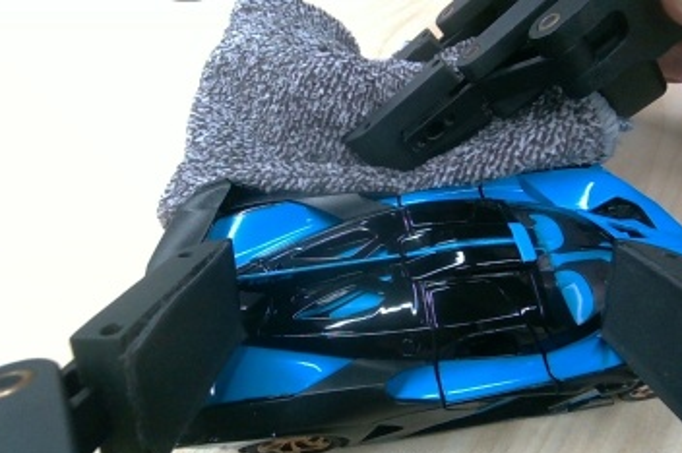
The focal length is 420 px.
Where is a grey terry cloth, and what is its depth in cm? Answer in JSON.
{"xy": [289, 91], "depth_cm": 13.0}
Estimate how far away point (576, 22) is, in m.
0.088
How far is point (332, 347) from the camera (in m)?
0.095
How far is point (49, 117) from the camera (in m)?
0.187
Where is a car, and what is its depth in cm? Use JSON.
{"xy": [423, 295], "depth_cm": 9.8}
